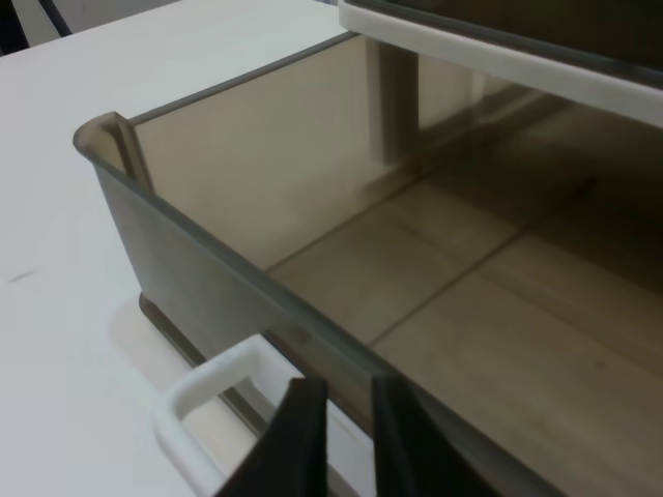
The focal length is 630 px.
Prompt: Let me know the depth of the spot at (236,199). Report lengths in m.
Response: 0.269 metres or so.

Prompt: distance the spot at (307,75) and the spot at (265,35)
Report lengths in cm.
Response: It's about 26.1 centimetres.

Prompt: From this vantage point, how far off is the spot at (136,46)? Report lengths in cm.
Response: It's roughly 50.6 centimetres from the lens.

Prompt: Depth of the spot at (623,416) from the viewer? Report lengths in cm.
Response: Maybe 21.6 centimetres.

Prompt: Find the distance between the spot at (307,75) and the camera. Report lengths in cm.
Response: That's 27.0 centimetres.

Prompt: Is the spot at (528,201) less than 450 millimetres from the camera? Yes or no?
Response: Yes.

